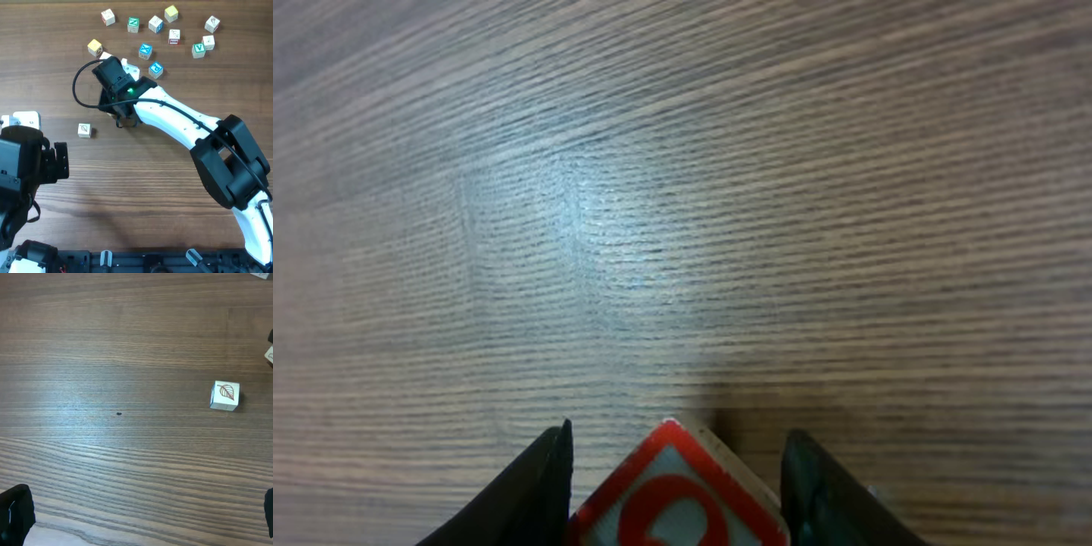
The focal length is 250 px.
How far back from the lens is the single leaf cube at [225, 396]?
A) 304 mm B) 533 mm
A) 304 mm
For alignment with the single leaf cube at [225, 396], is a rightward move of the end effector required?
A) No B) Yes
B) Yes
